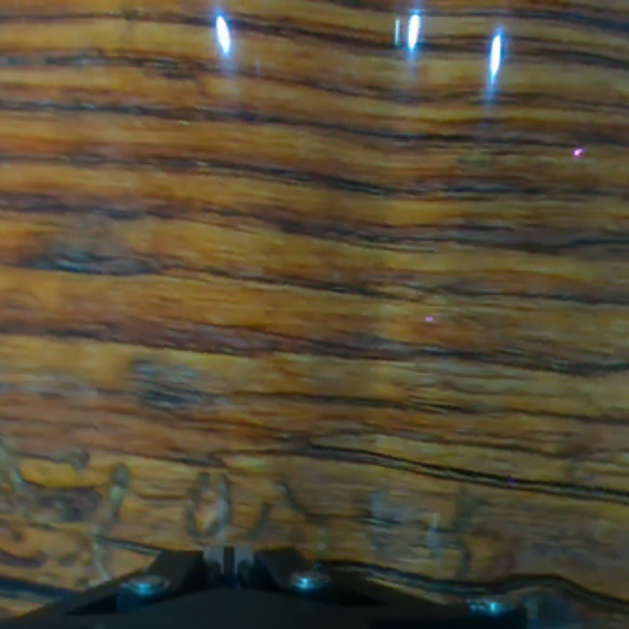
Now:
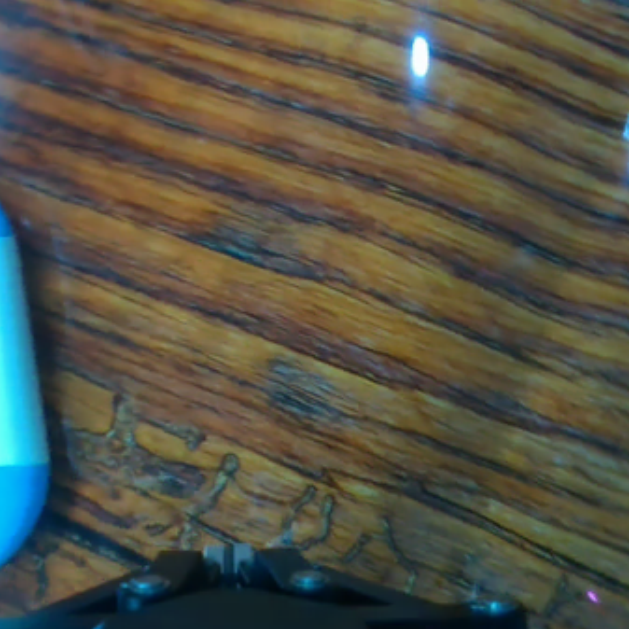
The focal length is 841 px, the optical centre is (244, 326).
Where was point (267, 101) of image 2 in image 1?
[60, 109]
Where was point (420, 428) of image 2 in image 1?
[290, 387]
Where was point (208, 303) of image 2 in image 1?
[56, 323]
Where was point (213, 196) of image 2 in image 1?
[33, 217]
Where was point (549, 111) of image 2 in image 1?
[330, 49]
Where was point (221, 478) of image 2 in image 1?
[115, 491]
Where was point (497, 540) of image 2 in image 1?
[392, 472]
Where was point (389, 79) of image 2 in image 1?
[170, 58]
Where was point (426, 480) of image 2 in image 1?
[310, 435]
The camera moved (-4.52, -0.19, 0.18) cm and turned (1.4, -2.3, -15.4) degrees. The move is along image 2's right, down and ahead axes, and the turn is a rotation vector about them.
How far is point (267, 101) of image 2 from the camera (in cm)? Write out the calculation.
Same point in image 1: (60, 109)
Lens distortion: small
With the camera's turn undone = (60, 109) rotated by (-1.4, 2.3, 15.4) degrees = (156, 96)
Disparity in x = 156 - 267 = -111 px
Pixels from centre = 156 - 244 = -88 px
Depth = (focal length × move right - pixels from centre × move ahead) / disparity = (841 × (-4.52) - (-88) × 0.18) / (-111) = (-3801.32 - (-15.84)) / (-111) = -3785.48 / (-111) = 34.1 cm
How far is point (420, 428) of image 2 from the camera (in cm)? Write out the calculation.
Same point in image 1: (290, 387)
Lens distortion: small
With the camera's turn undone = (290, 387) rotated by (-1.4, 2.3, 15.4) degrees = (303, 422)
Disparity in x = 303 - 420 = -117 px
Pixels from centre = 303 - 244 = 59 px
Depth = (focal length × move right - pixels from centre × move ahead) / disparity = (841 × (-4.52) - 59 × 0.18) / (-117) = (-3801.32 - 10.62) / (-117) = -3811.94 / (-117) = 32.6 cm
